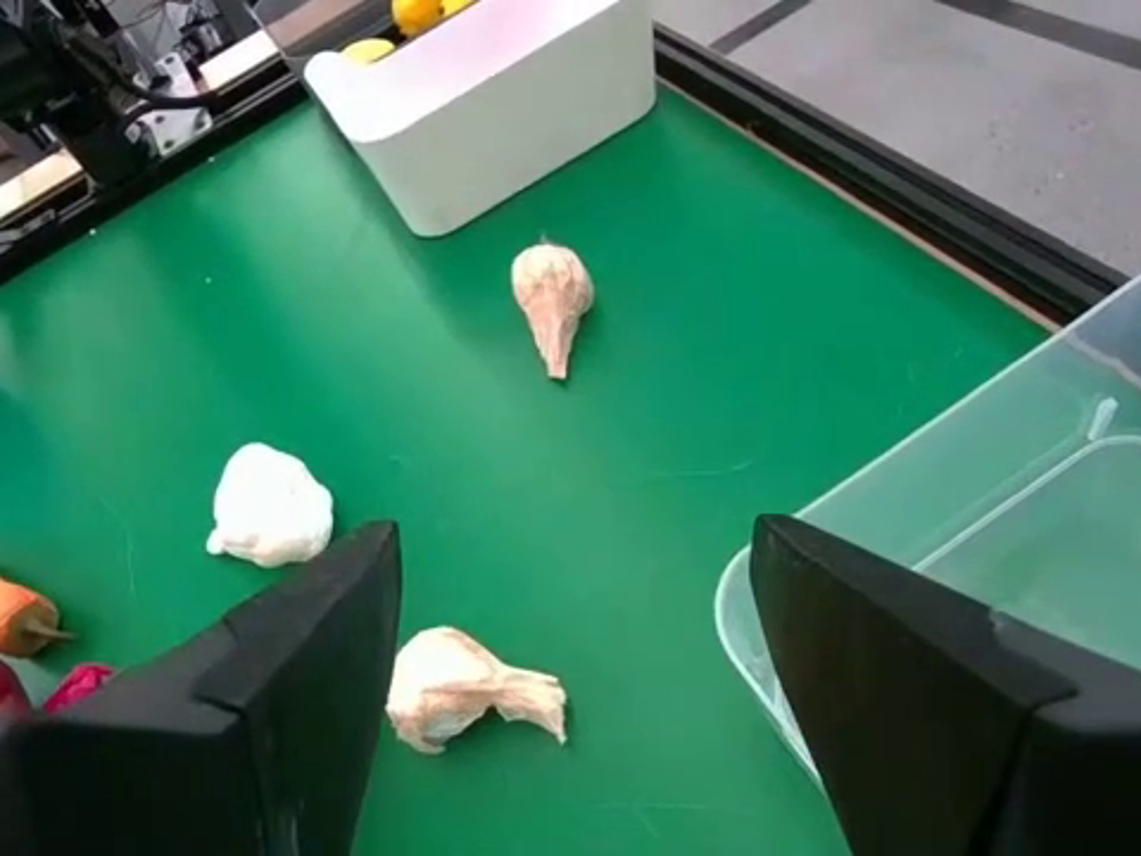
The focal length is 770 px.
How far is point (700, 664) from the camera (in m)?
0.288
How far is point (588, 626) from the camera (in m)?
0.311
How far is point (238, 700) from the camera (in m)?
0.061
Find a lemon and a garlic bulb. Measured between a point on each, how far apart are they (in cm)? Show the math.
Lemon: pixel (364, 51), depth ≈ 55.7 cm
Garlic bulb: pixel (555, 288), depth ≈ 38.6 cm
Gap across the image ≈ 23.7 cm
Depth gap = 55.7 − 38.6 = 17.1 cm
Total distance = √(gap across the image² + depth gap²) = √(23.7² + 17.1²) = 29.2 cm
